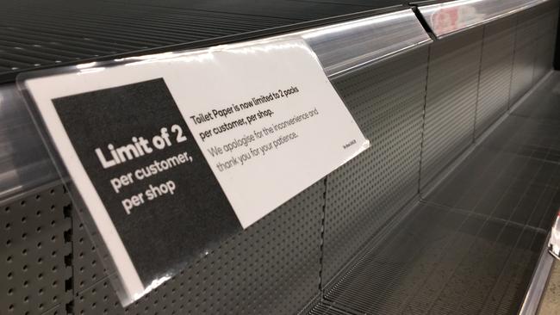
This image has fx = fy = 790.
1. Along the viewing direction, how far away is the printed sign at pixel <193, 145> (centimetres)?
roughly 42.2 centimetres
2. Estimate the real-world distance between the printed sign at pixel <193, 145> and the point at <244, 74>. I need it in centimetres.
roughly 7.5 centimetres
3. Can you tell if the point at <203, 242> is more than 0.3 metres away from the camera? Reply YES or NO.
YES
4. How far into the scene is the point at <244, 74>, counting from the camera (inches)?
roughly 18.8 inches
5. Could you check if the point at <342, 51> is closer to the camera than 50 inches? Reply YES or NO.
YES
